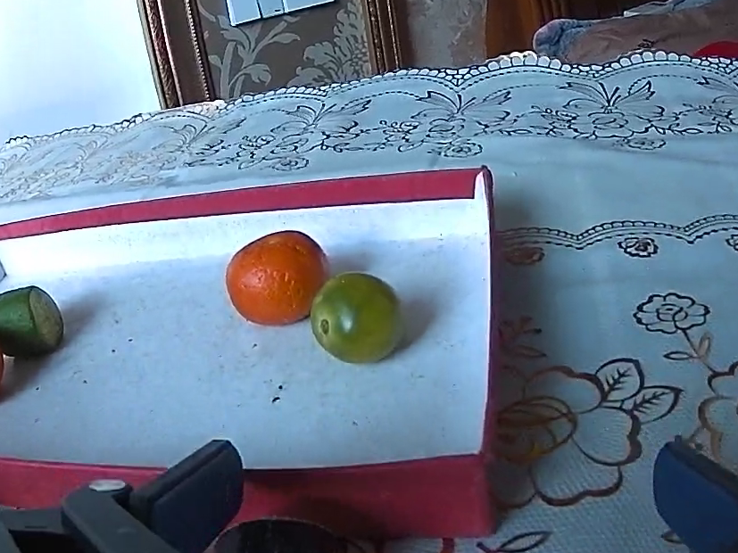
Along the camera's depth axis, the green fruit at (356, 318) relative to the shallow red-walled cardboard tray at (376, 475) is farther.
The green fruit at (356, 318) is the target; the vertical direction the shallow red-walled cardboard tray at (376, 475) needs to travel in the image is up.
